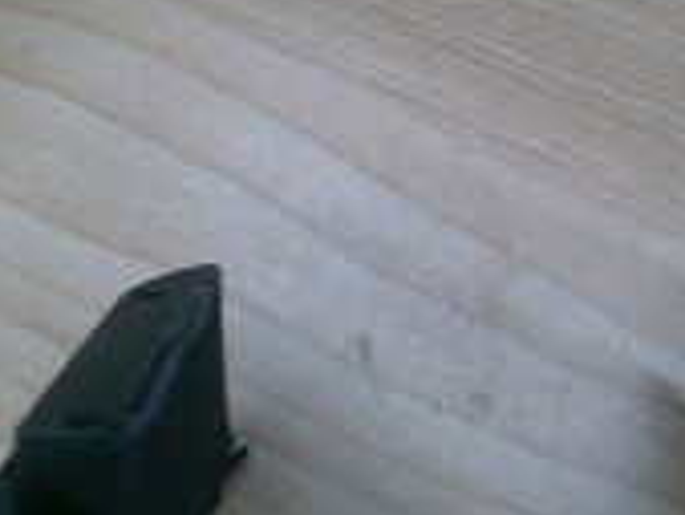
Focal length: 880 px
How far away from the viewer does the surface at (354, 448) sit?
4.2 in
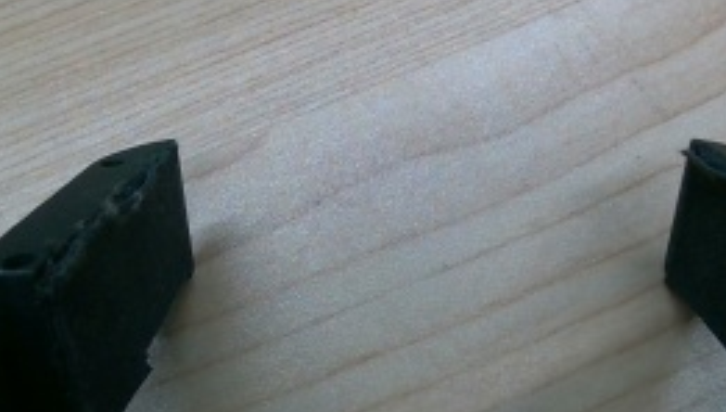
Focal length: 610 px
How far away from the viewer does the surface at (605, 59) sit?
4.5 in
